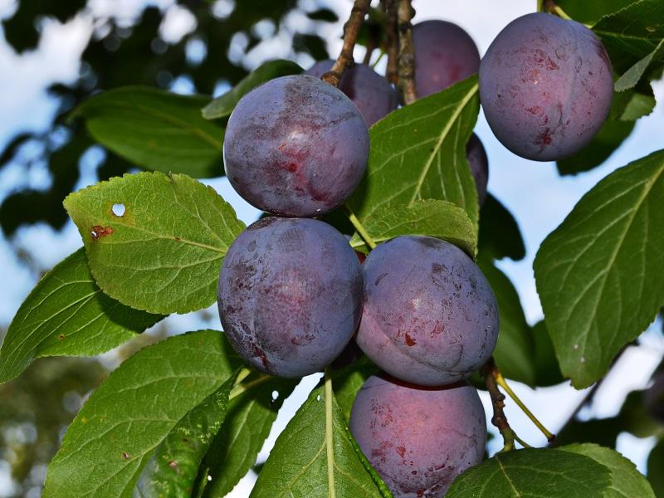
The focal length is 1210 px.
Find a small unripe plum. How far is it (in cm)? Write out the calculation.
Position in the image: (290, 295)
Edges: (285, 375), (295, 219)
Span in the image = √((295 - 285)² + (375 - 219)²) = 156 px
Physical span ≈ 3.9 cm
Distance = focal length × physical span / span in the image = 1210 × 3.9 / 156 = 30.2 cm
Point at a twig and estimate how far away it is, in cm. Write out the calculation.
Position in the image: (499, 407)
Edges: (485, 363), (511, 449)
Span in the image = √((511 - 485)² + (449 - 363)²) = 90 px
Physical span ≈ 2.6 cm
Distance = focal length × physical span / span in the image = 1210 × 2.6 / 90 = 35.0 cm
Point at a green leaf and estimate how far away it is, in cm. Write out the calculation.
Position in the image: (154, 239)
Edges: (65, 204), (219, 264)
Span in the image = √((219 - 65)² + (264 - 204)²) = 165 px
Physical span ≈ 4.7 cm
Distance = focal length × physical span / span in the image = 1210 × 4.7 / 165 = 34.5 cm
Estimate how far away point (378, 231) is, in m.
0.348
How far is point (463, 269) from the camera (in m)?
0.319
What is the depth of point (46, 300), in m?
0.363
